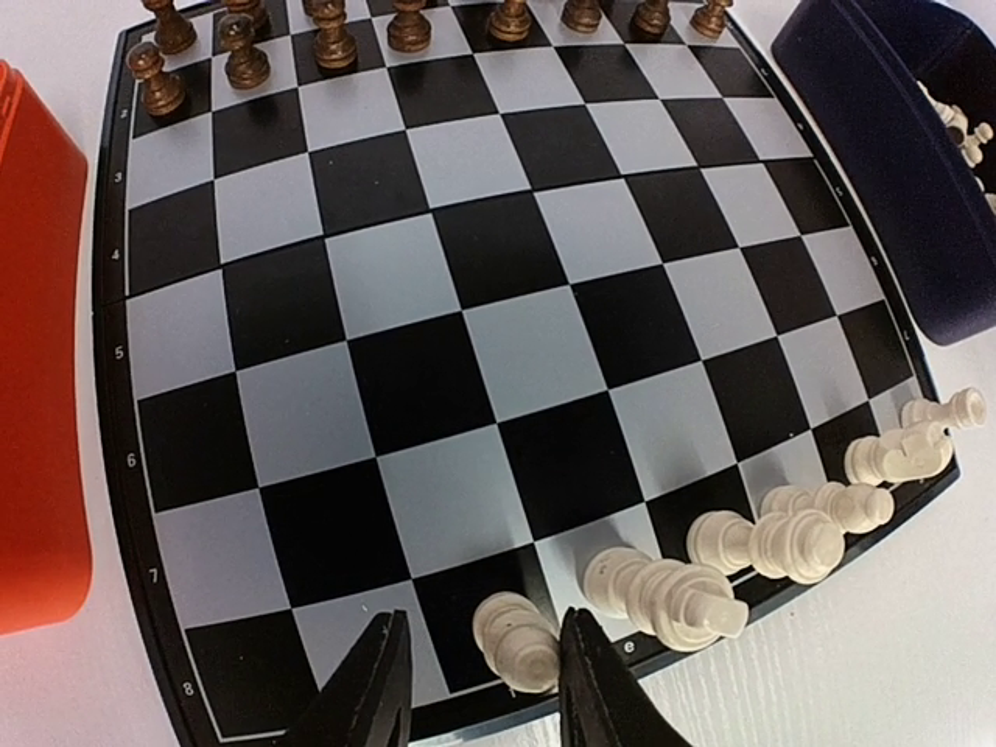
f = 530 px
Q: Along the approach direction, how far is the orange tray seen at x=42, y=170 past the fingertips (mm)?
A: 81 millimetres
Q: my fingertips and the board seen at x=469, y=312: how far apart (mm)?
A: 83 millimetres
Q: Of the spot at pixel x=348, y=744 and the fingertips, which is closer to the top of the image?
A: The fingertips
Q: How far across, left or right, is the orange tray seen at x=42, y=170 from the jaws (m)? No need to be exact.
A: Left: 0.15 metres
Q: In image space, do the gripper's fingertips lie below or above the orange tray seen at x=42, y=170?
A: Below
